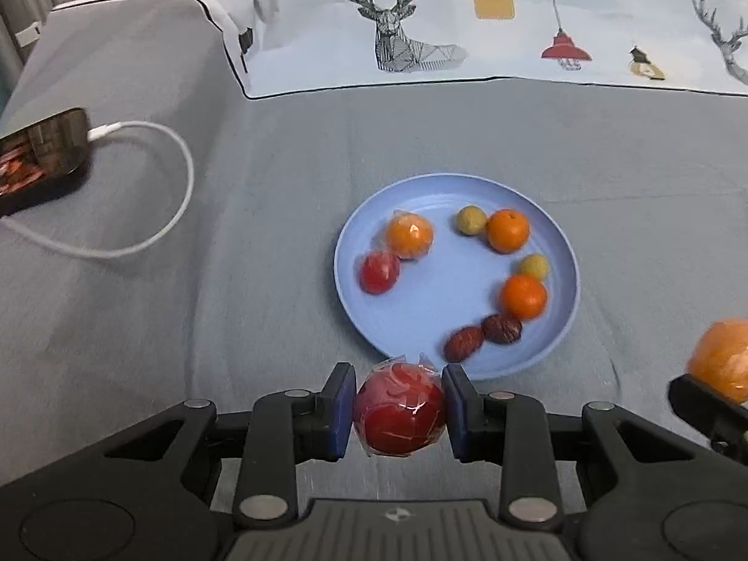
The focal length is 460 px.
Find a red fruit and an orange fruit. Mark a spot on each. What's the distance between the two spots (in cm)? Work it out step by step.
Red fruit: at (382, 267), depth ≈ 35.9 cm
Orange fruit: at (522, 295), depth ≈ 34.8 cm
Difference in the image plane ≈ 11.2 cm
Depth difference = 35.9 - 34.8 = 1.1 cm
Straight-line distance = √(difference in the image plane² + depth difference²) = √(11.2² + 1.1²) = 11.3 cm
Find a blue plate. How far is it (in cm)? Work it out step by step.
Location: (443, 293)
Edge pixels: (337, 243), (577, 303)
Apparent size = √((577 - 337)² + (303 - 243)²) = 247 px
Actual size ≈ 20.3 cm
Distance = focal length × actual size / apparent size = 460 × 20.3 / 247 = 37.8 cm
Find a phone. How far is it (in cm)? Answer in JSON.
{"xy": [37, 165], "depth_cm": 21.9}
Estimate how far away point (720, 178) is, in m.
0.475
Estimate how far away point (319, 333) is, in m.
0.353
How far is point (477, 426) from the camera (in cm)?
9.7
